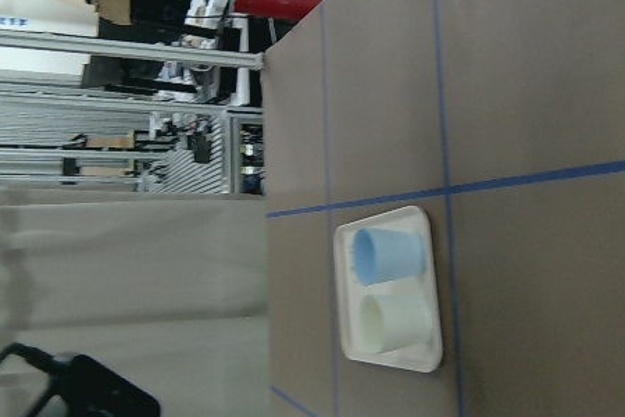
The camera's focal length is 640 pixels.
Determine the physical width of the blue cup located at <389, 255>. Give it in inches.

2.6 in

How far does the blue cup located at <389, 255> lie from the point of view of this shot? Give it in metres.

0.832 m

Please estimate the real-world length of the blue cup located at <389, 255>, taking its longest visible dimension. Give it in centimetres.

9.9 cm

